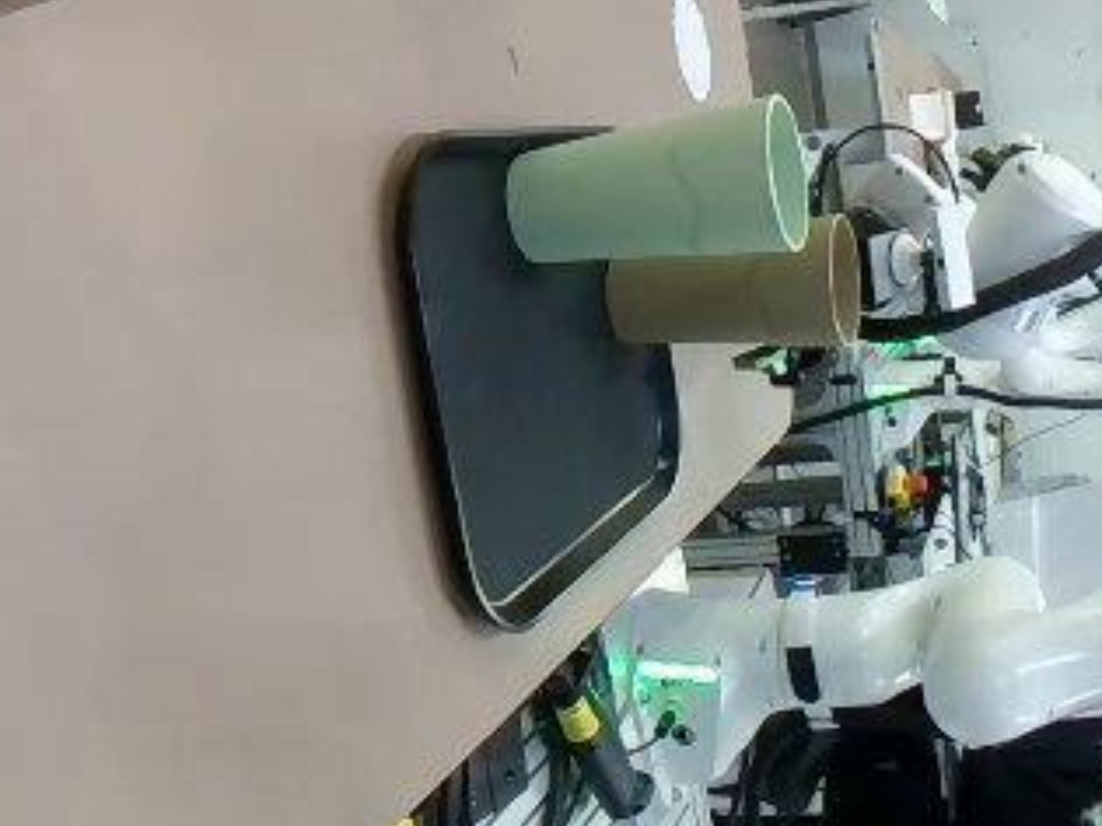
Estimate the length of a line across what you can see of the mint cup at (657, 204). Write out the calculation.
True span ≈ 7.0 cm
Endpoints: (649, 127), (663, 256)
Apparent span = sqrt((663 - 649)^2 + (256 - 127)^2) = 130 px
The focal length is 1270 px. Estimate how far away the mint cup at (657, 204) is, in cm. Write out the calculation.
Depth = focal length * true span / apparent span = 1270 * 7.0 / 130 = 68.4 cm
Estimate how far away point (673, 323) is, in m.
0.831
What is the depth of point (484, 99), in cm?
69.4
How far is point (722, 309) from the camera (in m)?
0.812
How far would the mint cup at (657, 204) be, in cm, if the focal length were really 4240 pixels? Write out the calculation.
Depth = focal length * true span / apparent span = 4240 * 7.0 / 130 = 228.3 cm
